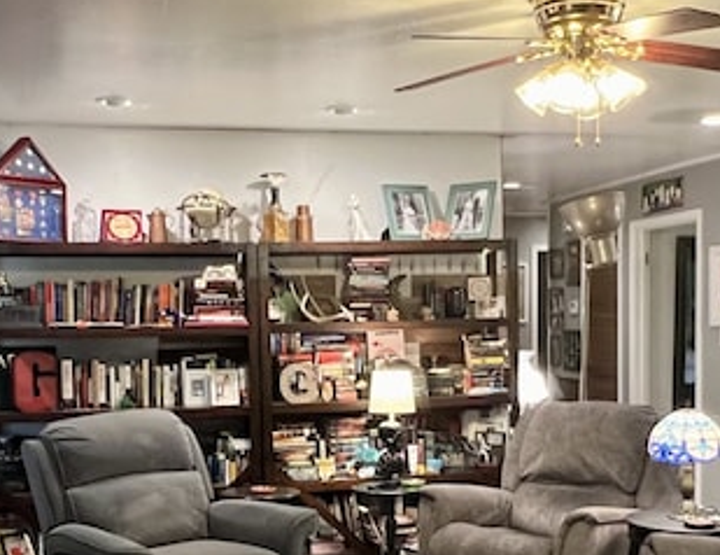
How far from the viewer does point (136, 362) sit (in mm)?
5299

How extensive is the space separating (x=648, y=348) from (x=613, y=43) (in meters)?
5.09

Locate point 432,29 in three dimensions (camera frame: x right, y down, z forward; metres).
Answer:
(0.24, -0.80, 3.57)

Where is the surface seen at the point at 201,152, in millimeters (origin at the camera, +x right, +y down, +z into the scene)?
(-798, -622, 5498)

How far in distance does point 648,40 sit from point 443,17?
66 centimetres

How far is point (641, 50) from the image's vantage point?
9.98 ft

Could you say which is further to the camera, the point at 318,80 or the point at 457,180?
the point at 457,180

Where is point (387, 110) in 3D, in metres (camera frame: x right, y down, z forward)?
(0.13, -0.76, 5.03)

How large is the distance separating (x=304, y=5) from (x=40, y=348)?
268 centimetres

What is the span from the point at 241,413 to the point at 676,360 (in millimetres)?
3972

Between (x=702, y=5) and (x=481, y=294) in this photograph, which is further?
(x=481, y=294)

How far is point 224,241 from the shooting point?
5.30 metres

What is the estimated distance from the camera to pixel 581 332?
8.84 m

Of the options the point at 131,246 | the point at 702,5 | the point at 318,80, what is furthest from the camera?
the point at 131,246

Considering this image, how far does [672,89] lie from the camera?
182 inches

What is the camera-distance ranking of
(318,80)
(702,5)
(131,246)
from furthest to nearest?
(131,246), (318,80), (702,5)

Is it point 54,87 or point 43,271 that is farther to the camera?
point 43,271

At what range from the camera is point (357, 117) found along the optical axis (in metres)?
5.19

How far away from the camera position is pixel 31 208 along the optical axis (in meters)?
5.11

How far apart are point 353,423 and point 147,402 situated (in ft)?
3.42

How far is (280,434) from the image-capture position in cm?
530

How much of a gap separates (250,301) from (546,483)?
5.55 ft

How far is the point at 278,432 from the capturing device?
530 cm
